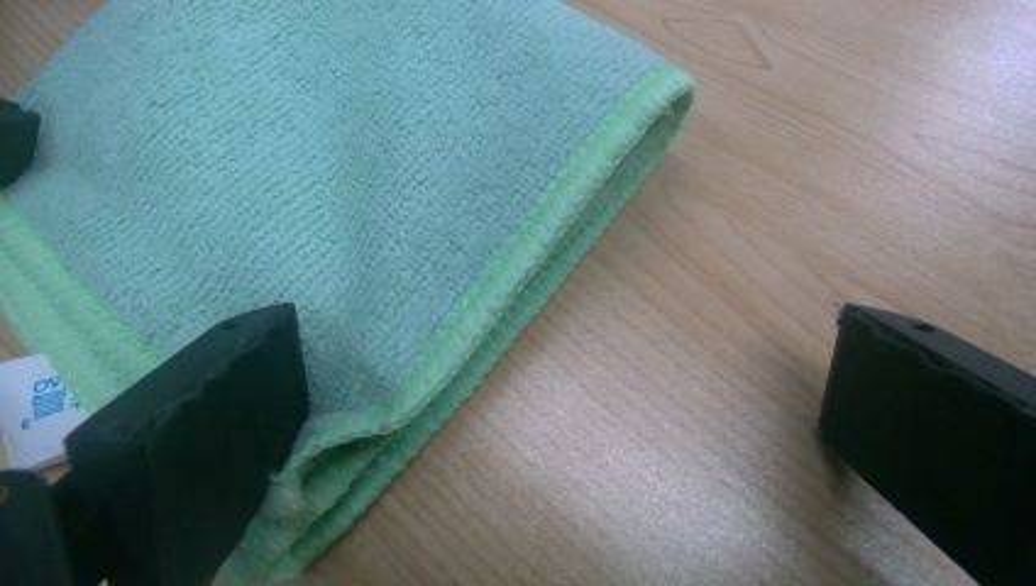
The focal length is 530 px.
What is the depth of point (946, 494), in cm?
6.5
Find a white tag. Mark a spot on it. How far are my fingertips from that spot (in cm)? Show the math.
Where the fingertips would meet: at (558, 333), depth ~ 11.2 cm
White tag: at (40, 411), depth ~ 8.4 cm
Forward = object depth - fingertip depth = 8.4 - 11.2 = -2.8 cm
Right of the fingertips ~ -8.5 cm
Down from the fingertips ~ 1.0 cm
Distance = sqrt(forward**2 + right**2 + down**2) = sqrt((-2.8)**2 + (-8.5)**2 + 1.0**2) = 9.0 cm
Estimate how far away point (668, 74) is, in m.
0.09
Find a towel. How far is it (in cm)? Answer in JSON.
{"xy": [372, 162], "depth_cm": 9.2}
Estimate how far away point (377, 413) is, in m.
0.08
